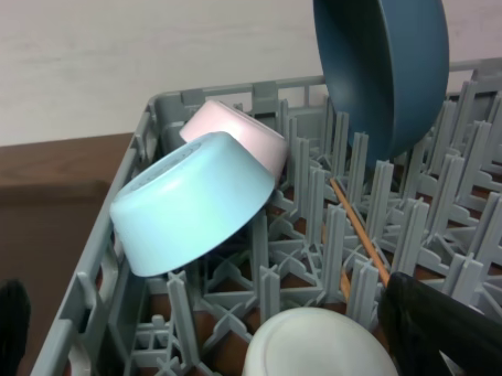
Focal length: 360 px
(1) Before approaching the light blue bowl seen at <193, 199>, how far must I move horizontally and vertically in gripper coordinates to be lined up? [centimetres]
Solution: 0.3 centimetres to the left, 2.6 centimetres down.
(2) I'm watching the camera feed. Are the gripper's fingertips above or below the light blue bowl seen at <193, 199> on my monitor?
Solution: Below.
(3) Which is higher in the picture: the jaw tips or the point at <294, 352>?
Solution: The jaw tips.
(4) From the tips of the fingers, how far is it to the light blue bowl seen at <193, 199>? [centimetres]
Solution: 11.3 centimetres.
